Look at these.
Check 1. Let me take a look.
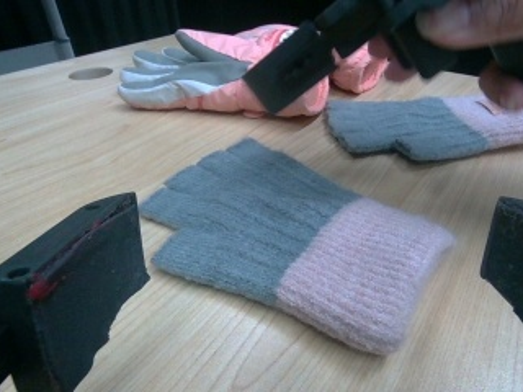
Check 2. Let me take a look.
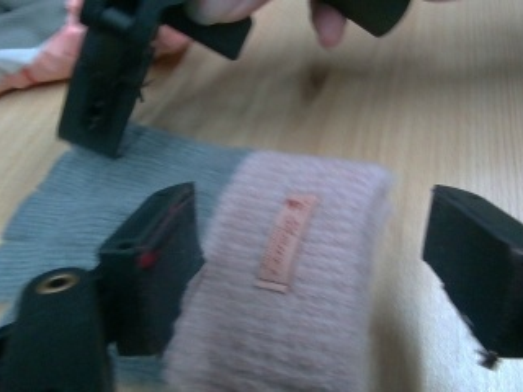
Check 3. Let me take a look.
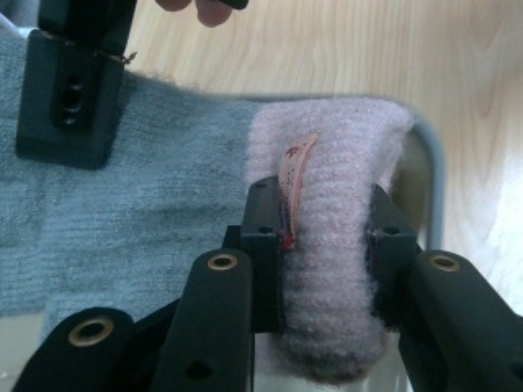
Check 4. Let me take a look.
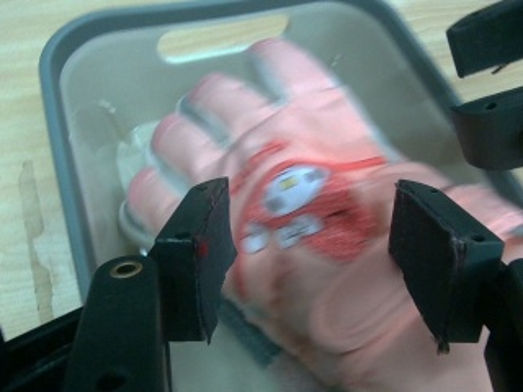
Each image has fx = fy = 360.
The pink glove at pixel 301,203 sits 13.0 centimeters from the camera.
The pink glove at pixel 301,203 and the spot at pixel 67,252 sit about 16.0 centimeters from each other.
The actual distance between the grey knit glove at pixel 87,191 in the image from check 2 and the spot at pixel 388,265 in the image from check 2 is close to 13.5 centimeters.
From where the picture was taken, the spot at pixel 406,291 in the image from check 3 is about 7.4 centimeters away.
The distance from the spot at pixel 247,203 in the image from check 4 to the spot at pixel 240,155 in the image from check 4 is 2.0 centimeters.
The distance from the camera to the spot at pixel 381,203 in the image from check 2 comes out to 13.2 centimeters.
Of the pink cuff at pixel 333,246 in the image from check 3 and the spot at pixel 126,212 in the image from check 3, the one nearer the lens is the pink cuff at pixel 333,246 in the image from check 3.
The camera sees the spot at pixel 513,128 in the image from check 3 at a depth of 22.5 centimeters.
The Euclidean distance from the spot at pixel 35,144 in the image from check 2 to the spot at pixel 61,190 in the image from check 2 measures 6.5 centimeters.
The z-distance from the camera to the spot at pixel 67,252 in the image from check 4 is 21.8 centimeters.
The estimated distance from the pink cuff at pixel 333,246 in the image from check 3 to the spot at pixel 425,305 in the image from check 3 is 2.5 centimeters.
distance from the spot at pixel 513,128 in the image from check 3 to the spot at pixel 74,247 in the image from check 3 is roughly 26.1 centimeters
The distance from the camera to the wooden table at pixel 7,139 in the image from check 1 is 30.0 centimeters.
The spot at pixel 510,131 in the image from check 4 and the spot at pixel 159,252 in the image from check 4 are 10.5 centimeters apart.
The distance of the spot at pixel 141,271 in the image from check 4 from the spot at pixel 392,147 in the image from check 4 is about 20.6 centimeters.
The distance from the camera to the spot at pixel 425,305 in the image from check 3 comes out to 6.3 centimeters.
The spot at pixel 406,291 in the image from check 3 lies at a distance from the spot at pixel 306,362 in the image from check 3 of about 2.9 centimeters.
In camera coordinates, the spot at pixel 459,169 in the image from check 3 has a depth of 22.7 centimeters.
